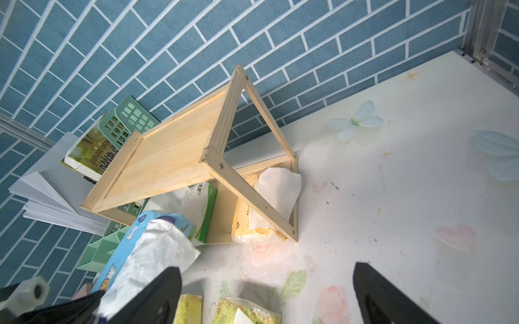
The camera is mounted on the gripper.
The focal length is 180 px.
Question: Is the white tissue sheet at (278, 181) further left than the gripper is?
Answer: No

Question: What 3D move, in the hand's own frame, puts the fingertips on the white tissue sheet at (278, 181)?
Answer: 28 mm right, then 86 mm down, then 233 mm forward

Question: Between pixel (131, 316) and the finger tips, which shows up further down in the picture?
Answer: Pixel (131, 316)

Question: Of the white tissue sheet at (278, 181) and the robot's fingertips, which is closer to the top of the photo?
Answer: The white tissue sheet at (278, 181)

